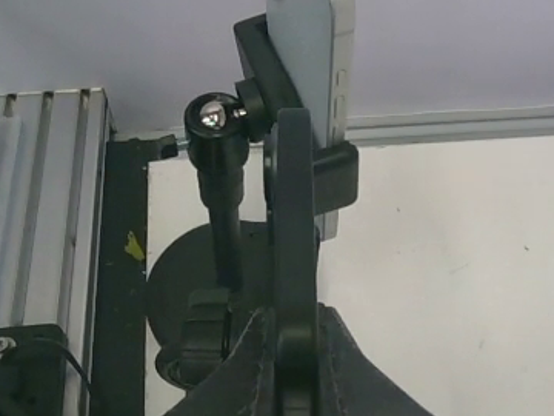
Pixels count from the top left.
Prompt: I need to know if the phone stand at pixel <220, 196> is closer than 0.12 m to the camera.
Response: No.

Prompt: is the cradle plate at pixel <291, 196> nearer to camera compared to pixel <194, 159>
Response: Yes.

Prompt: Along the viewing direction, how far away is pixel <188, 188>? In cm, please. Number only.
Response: 46.0

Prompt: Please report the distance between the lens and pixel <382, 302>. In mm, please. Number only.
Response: 401

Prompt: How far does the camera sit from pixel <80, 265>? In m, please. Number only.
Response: 0.418

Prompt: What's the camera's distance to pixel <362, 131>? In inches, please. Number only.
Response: 20.9

